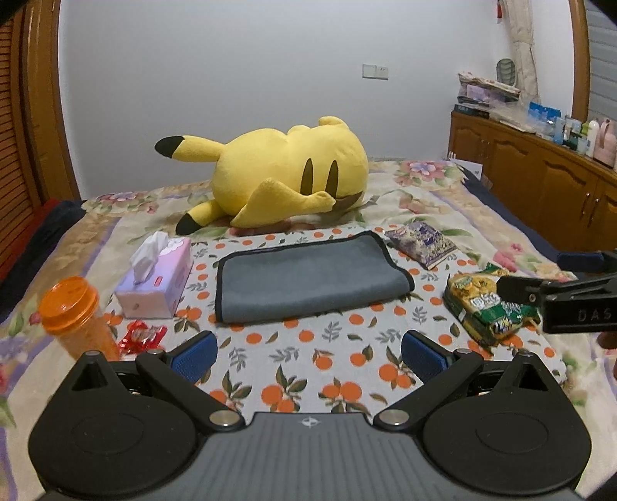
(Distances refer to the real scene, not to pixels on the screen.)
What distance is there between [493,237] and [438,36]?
1624 mm

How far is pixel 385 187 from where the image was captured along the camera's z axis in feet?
2.888

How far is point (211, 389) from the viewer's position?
0.990 feet

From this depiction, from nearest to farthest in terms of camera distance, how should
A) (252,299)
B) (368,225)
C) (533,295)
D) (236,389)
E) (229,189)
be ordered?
(533,295)
(236,389)
(252,299)
(229,189)
(368,225)

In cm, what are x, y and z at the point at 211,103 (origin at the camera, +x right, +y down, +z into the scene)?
(-57.2, -93.4, 137.2)

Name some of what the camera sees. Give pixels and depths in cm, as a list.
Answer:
- wooden cabinet (540, 174): 102.0 cm
- orange-lidded jar (73, 316): 21.6 cm
- red wrapper (143, 335): 34.6 cm
- orange-print cloth (309, 358): 34.6 cm
- tissue box (158, 281): 37.8 cm
- yellow plush toy (285, 174): 62.7 cm

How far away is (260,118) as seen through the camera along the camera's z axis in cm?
148.6

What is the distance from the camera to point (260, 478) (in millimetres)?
41

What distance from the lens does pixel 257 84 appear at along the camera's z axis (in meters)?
1.366

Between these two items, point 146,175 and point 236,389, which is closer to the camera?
point 236,389

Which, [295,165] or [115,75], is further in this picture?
[115,75]

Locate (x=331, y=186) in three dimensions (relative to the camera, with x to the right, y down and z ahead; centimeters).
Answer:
(4.6, -18.8, 65.4)

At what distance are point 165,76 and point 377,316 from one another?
168.0cm

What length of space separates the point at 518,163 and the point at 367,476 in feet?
5.492

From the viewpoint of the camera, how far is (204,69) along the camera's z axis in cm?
124.2

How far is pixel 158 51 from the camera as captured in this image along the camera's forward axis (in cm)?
110.0

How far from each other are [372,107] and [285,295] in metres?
1.588

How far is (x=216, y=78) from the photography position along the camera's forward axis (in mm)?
1292
